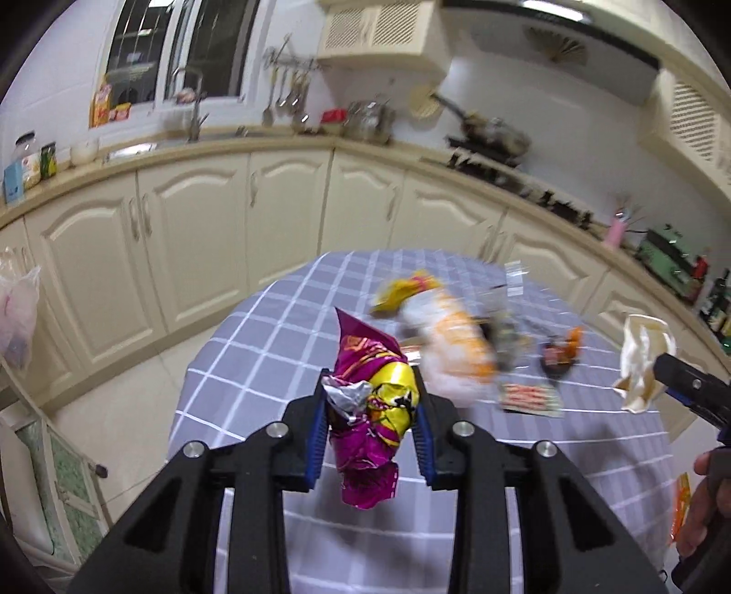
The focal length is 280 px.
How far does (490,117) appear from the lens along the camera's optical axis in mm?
1125

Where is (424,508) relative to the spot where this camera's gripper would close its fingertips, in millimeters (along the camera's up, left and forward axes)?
(-93, -36, 11)

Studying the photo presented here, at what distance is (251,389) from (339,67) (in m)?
2.082

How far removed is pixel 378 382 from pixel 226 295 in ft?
3.924

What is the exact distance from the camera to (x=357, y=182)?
1147 millimetres

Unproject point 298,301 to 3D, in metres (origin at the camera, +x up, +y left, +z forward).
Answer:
(0.005, 0.072, 0.287)

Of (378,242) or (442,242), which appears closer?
(442,242)

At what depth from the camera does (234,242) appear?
1.025m

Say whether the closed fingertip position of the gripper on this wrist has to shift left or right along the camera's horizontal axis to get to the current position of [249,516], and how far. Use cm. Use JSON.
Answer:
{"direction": "left", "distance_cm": 2.4}

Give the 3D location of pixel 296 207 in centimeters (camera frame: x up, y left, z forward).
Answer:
(44.4, 32.1, 118.7)

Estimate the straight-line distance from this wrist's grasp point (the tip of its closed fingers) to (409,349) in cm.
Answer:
10.6

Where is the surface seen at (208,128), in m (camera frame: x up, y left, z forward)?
(0.920, 0.824, 1.070)

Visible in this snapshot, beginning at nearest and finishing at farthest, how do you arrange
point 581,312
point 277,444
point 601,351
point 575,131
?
1. point 277,444
2. point 601,351
3. point 581,312
4. point 575,131

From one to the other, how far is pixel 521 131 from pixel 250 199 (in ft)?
4.333

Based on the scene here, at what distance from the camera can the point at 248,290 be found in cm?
121.4

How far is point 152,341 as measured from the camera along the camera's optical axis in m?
0.901

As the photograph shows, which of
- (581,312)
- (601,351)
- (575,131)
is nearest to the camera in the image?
(601,351)

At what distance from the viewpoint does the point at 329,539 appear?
0.385 feet

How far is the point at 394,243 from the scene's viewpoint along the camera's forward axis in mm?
1150

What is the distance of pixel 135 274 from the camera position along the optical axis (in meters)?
0.727

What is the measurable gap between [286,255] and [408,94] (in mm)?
1203

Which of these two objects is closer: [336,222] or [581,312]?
[581,312]

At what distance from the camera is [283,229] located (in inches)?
47.04

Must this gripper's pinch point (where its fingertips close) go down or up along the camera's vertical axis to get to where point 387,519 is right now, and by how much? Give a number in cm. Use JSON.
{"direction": "down", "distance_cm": 9.4}

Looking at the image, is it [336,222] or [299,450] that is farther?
[336,222]

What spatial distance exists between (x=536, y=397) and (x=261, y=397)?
9.45 inches

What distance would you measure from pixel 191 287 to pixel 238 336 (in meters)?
0.939
